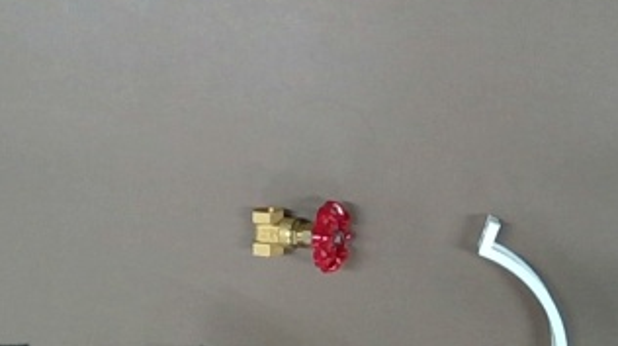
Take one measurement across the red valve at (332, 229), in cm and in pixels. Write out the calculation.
Physical size: about 5.0 cm
Endpoints: (332, 200), (332, 270)
Apparent size = 270 - 200 = 70 px
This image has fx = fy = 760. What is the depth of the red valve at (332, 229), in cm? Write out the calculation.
Distance = focal length * physical size / apparent size = 760 * 5.0 / 70 = 54.3 cm
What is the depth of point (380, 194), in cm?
57.7
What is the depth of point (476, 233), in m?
0.56
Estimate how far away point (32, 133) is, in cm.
62.3
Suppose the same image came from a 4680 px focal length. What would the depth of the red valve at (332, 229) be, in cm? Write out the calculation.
Distance = focal length * physical size / apparent size = 4680 * 5.0 / 70 = 334.3 cm
